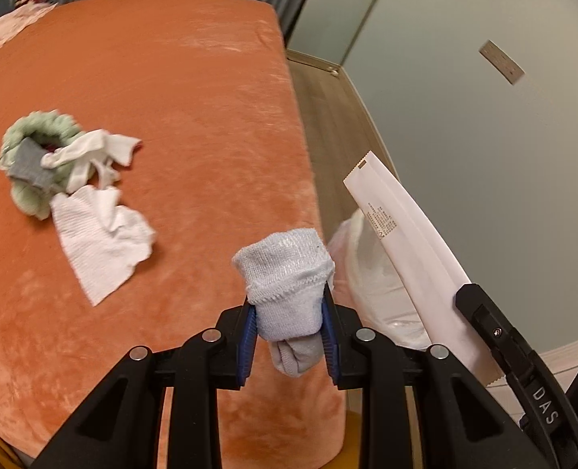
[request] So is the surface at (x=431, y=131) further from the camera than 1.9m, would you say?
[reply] no
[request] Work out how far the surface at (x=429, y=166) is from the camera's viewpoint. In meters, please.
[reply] roughly 1.033m
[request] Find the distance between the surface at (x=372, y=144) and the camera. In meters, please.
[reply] roughly 1.398m
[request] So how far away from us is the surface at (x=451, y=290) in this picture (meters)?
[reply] roughly 0.131m
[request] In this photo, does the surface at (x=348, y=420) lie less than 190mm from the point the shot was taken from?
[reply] no
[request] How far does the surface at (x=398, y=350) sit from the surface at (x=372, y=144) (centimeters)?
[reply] roughly 153.1cm
